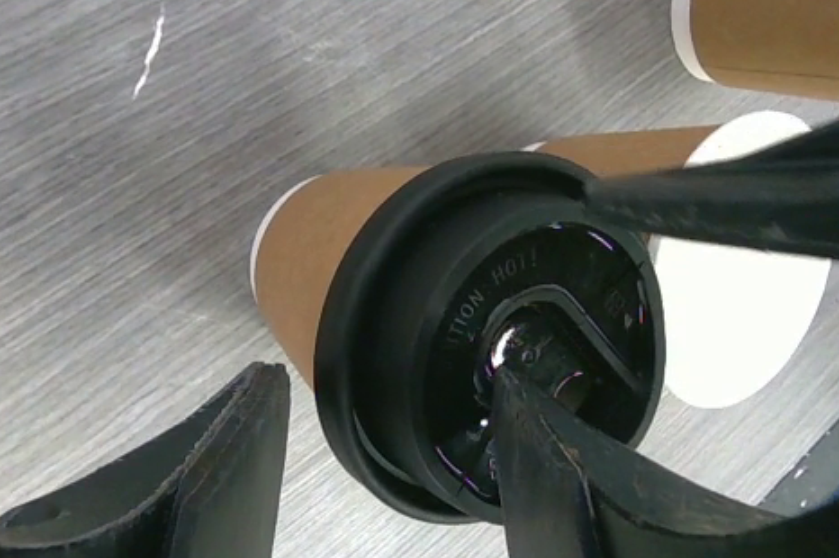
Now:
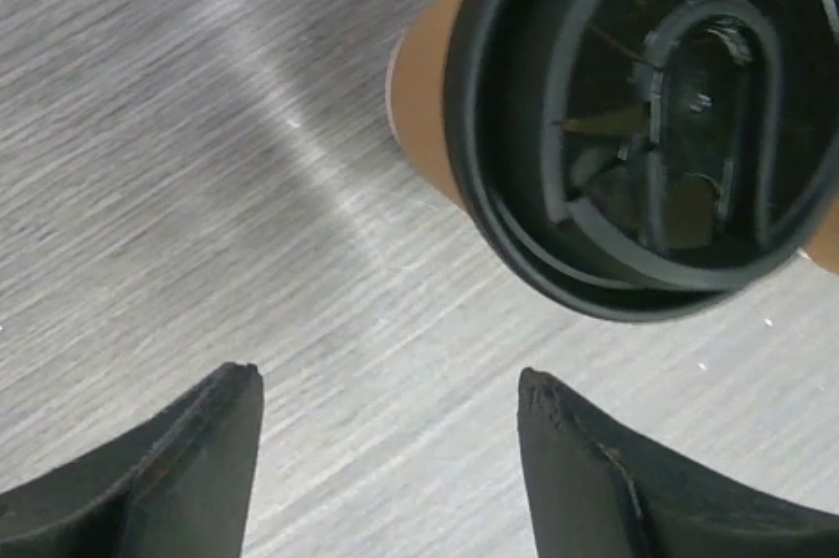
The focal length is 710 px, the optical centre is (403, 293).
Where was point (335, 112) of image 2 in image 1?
[108, 230]
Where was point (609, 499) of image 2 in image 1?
on the gripper
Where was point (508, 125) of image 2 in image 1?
moved
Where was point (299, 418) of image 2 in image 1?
hidden
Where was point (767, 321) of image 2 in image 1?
hidden
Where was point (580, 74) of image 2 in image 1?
moved
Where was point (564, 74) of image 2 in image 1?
moved
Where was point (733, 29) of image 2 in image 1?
moved
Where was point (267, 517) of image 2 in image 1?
out of view
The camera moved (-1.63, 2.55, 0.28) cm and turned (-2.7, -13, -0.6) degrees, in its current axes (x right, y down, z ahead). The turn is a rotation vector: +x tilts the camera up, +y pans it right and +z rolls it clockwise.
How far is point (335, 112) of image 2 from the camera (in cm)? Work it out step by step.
Same point in image 1: (108, 230)
Lens distortion: small
Corrected for the turn = (108, 230) rotated by (2.7, 13, 0.6) degrees = (283, 199)
Shift in y = 199 − 112 = 87 px
Pixels from centre = 199 − 293 = -94 px
Depth = (focal length × move down − pixels from centre × move ahead) ÷ shift = (710 × 2.55 − (-94) × 0.28) ÷ 87 = (1810.5 − (-26.32)) ÷ 87 = 1836.82 ÷ 87 = 21.1 cm
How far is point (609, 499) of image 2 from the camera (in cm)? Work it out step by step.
Same point in image 1: it moves with the camera, so can't triangulate
Estimated depth ≈ 8.5 cm
